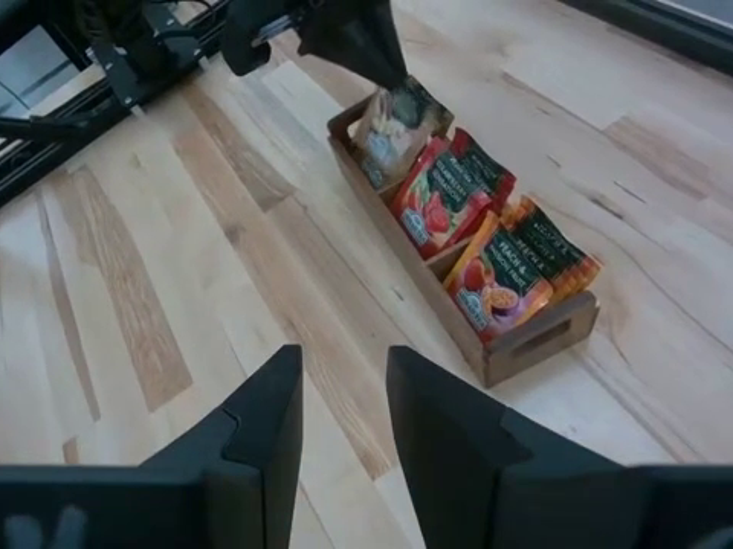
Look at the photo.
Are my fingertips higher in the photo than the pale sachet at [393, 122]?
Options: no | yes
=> no
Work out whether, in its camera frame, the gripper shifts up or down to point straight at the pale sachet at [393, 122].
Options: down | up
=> up
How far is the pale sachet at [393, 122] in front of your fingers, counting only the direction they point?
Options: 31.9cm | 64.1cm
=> 31.9cm
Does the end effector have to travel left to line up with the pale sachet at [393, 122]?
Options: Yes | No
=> No
